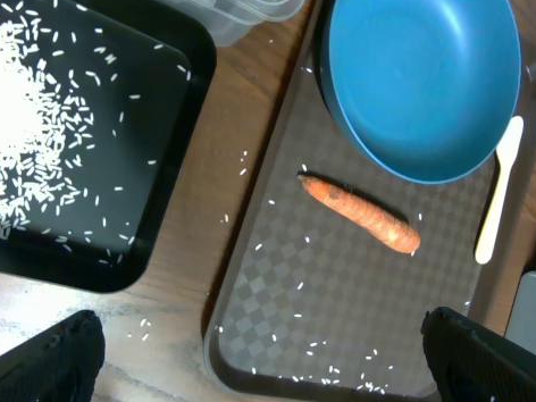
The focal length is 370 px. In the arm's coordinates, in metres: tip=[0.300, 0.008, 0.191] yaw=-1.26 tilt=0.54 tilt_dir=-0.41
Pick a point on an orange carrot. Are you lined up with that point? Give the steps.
Orange carrot: at (360, 210)
Where the gripper would land: (161, 227)
Error right in the image ≈ 0.168 m
Error up in the image ≈ 0.011 m
Image right, in the arm's axes = (cos(yaw), sin(yaw)) = (cos(-1.26), sin(-1.26)) = (0.306, -0.952)
Image up, in the arm's axes = (-sin(yaw), cos(yaw)) = (0.952, 0.306)
Move = error right * image right + error up * image up = 0.168 * (0.306, -0.952) + 0.011 * (0.952, 0.306) = (0.062, -0.157) m
Goal = tip + move = (0.300, 0.008) + (0.062, -0.157) = (0.362, -0.149) m
Distance to move = sqrt(0.062^2 + (-0.157)^2) = 0.169 m
Lined up (within 0.02 m)? 0.169 >= 0.02, so no
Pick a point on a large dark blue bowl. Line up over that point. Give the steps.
Large dark blue bowl: at (420, 49)
Where the gripper would land: (161, 227)
Error right in the image ≈ 0.237 m
Error up in the image ≈ 0.163 m
Image right, in the arm's axes = (cos(yaw), sin(yaw)) = (cos(-1.26), sin(-1.26)) = (0.306, -0.952)
Image up, in the arm's axes = (-sin(yaw), cos(yaw)) = (0.952, 0.306)
Move = error right * image right + error up * image up = 0.237 * (0.306, -0.952) + 0.163 * (0.952, 0.306) = (0.228, -0.176) m
Goal = tip + move = (0.300, 0.008) + (0.228, -0.176) = (0.528, -0.168) m
Distance to move = sqrt(0.228^2 + (-0.176)^2) = 0.288 m
Already lined up (within 0.02 m)? 0.288 >= 0.02, so no
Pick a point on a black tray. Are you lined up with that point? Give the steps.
Black tray: at (140, 23)
Where the gripper would land: (161, 227)
Error right in the image ≈ -0.016 m
Error up in the image ≈ 0.145 m
Image right, in the arm's axes = (cos(yaw), sin(yaw)) = (cos(-1.26), sin(-1.26)) = (0.306, -0.952)
Image up, in the arm's axes = (-sin(yaw), cos(yaw)) = (0.952, 0.306)
Move = error right * image right + error up * image up = -0.016 * (0.306, -0.952) + 0.145 * (0.952, 0.306) = (0.133, 0.060) m
Goal = tip + move = (0.300, 0.008) + (0.133, 0.060) = (0.433, 0.068) m
Distance to move = sqrt(0.133^2 + 0.060^2) = 0.146 m
Lined up (within 0.02 m)? 0.146 >= 0.02, so no
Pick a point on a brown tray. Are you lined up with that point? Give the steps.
Brown tray: at (319, 273)
Where the gripper would land: (161, 227)
Error right in the image ≈ 0.136 m
Error up in the image ≈ -0.045 m
Image right, in the arm's axes = (cos(yaw), sin(yaw)) = (cos(-1.26), sin(-1.26)) = (0.306, -0.952)
Image up, in the arm's axes = (-sin(yaw), cos(yaw)) = (0.952, 0.306)
Move = error right * image right + error up * image up = 0.136 * (0.306, -0.952) + (-0.045) * (0.952, 0.306) = (-0.001, -0.143) m
Goal = tip + move = (0.300, 0.008) + (-0.001, -0.143) = (0.299, -0.135) m
Distance to move = sqrt((-0.001)^2 + (-0.143)^2) = 0.143 m
Lined up (within 0.02 m)? 0.143 >= 0.02, so no
